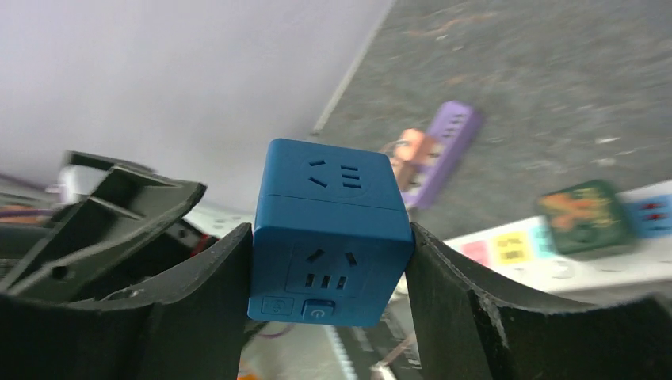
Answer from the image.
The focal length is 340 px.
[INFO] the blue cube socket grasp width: 5.6 centimeters
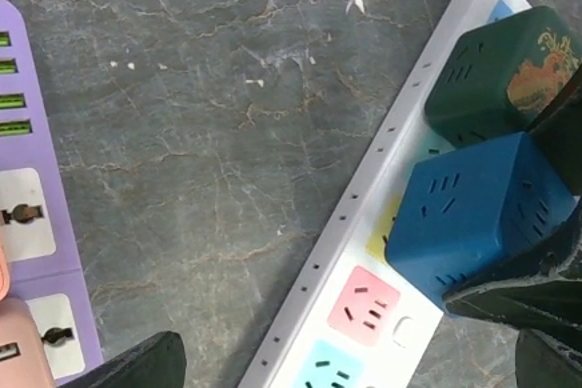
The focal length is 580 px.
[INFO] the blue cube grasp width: 8.0 centimeters
